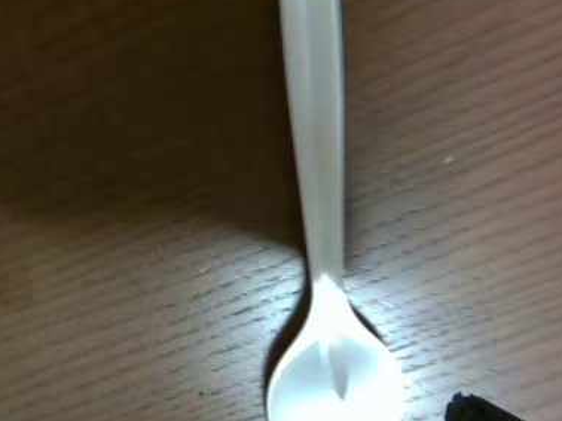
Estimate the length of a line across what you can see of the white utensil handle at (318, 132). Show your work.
Physical size ≈ 1.2 cm
Edge pixels: (292, 134), (343, 132)
Apparent size = sqrt((343 - 292)^2 + (134 - 132)^2) = 51 px
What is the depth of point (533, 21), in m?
0.11
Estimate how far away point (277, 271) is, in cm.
12.3
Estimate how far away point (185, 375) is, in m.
0.13
